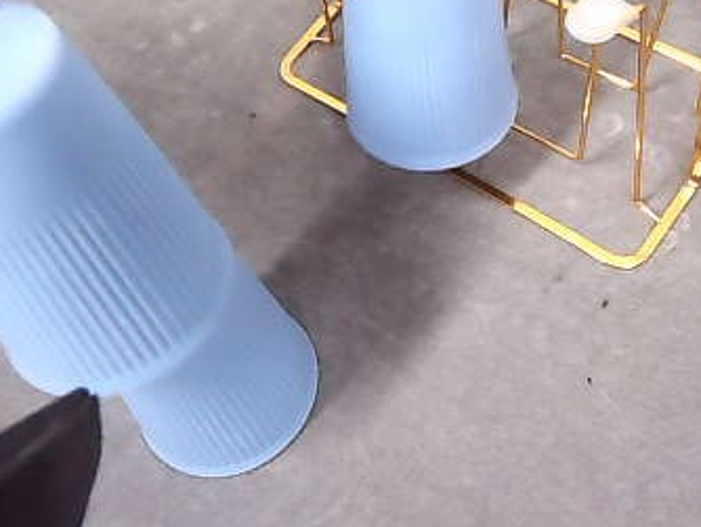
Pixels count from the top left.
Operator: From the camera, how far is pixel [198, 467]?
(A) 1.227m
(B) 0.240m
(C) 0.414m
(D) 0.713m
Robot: C
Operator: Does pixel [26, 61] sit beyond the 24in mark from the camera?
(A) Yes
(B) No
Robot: B
